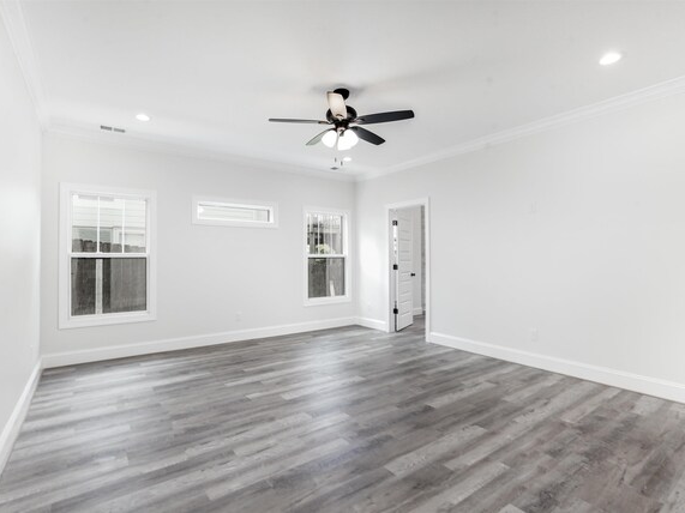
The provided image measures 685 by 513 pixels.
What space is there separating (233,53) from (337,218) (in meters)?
4.28

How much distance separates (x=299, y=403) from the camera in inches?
126

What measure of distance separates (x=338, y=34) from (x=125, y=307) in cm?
424

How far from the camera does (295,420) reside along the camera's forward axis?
113 inches

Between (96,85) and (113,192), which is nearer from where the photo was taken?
(96,85)

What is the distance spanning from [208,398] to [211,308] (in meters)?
2.19

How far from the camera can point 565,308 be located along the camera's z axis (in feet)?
13.2

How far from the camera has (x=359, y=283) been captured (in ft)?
22.5

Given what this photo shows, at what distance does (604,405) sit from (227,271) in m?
4.74

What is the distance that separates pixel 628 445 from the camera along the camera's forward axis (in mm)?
2513

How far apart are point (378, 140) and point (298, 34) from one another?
4.58ft

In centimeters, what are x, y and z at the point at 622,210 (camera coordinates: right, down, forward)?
(275, -46, 360)

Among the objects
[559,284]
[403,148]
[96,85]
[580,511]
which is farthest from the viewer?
[403,148]

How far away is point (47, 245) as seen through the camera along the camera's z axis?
4201 mm

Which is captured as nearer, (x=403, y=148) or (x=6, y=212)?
(x=6, y=212)

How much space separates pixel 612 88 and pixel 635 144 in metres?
0.60

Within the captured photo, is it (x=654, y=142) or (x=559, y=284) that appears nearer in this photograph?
(x=654, y=142)

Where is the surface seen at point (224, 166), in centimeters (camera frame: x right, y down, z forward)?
(-178, -137, 547)

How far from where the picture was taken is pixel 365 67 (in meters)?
2.97

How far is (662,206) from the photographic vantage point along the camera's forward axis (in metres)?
3.35

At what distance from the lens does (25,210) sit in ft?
10.2

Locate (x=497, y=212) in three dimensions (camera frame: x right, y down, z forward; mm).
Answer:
(1987, -563, 4681)

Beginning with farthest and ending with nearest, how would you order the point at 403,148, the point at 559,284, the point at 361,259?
1. the point at 361,259
2. the point at 403,148
3. the point at 559,284
